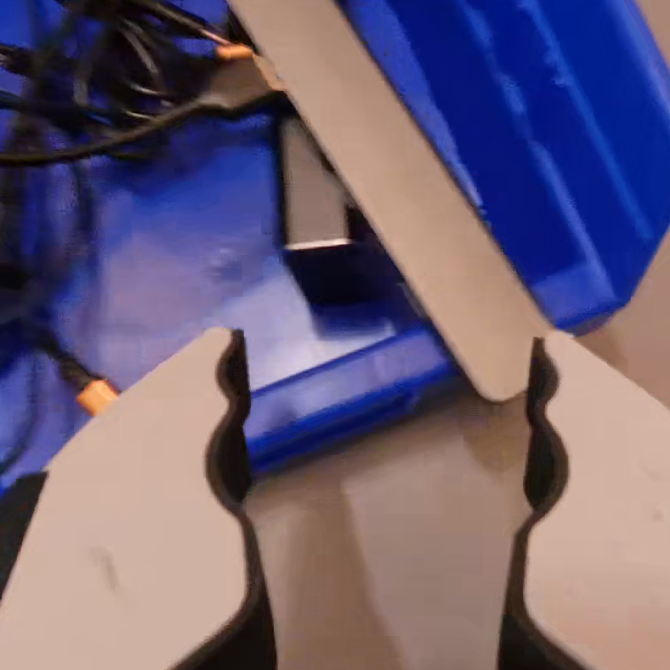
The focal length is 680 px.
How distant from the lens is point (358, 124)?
187mm

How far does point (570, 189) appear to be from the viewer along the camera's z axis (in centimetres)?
18.5

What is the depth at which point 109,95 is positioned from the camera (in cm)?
23.6

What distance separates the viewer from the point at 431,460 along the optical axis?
0.733ft
